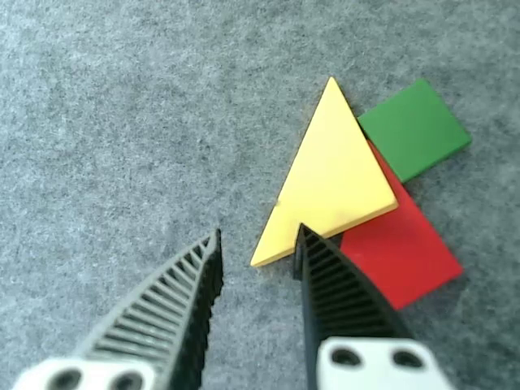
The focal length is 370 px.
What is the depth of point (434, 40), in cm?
17.6
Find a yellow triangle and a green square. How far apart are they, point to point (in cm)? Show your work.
Yellow triangle: at (334, 187), depth ≈ 15.6 cm
Green square: at (414, 130), depth ≈ 16.0 cm
Offset across the image ≈ 4.4 cm
Depth offset = 16.0 − 15.6 = 0.4 cm
Total distance = √(offset across the image² + depth offset²) = √(4.4² + 0.4²) = 4.4 cm
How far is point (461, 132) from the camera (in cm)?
15.8
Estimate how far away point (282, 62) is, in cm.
18.8
